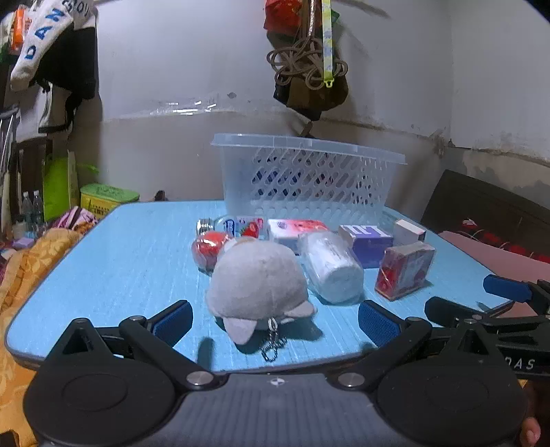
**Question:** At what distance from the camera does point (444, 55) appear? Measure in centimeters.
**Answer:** 90.4 centimeters.

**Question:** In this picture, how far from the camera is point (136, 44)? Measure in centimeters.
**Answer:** 76.2 centimeters.

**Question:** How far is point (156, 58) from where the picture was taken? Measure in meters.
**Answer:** 0.816 meters.

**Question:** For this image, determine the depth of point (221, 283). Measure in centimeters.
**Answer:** 16.0 centimeters.

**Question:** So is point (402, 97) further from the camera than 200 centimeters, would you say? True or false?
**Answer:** False.

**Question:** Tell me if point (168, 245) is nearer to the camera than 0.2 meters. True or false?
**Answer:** False.

